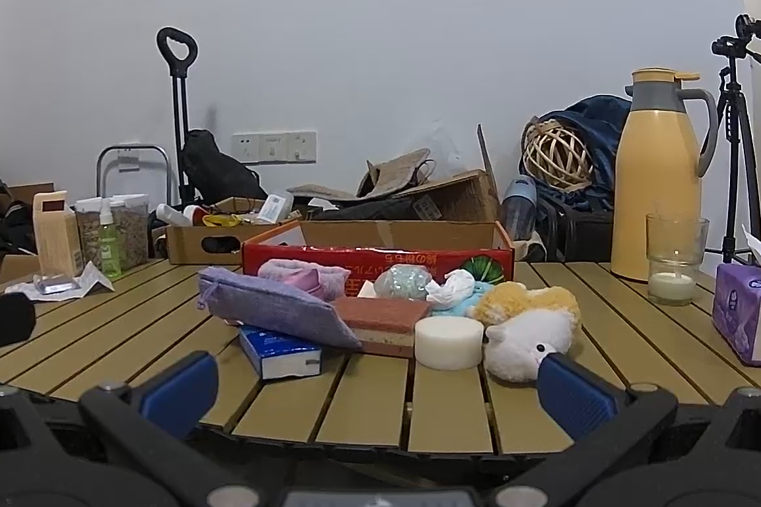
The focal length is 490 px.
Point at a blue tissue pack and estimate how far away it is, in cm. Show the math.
Position in the image: (280, 352)
Edge pixels: (272, 381), (283, 335)
Size in pixels = sqrt((283 - 272)^2 + (381 - 335)^2) = 47 px
Actual size: about 3.9 cm
Depth = focal length * actual size / size in pixels = 490 * 3.9 / 47 = 40.7 cm
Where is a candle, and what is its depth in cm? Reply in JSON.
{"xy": [672, 269], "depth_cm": 52.6}
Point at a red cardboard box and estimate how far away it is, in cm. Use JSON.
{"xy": [379, 256], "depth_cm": 55.8}
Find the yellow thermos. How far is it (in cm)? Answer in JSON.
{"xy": [659, 174], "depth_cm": 59.7}
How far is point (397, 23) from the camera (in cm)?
128.7
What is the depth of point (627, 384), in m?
0.349
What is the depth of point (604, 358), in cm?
40.2
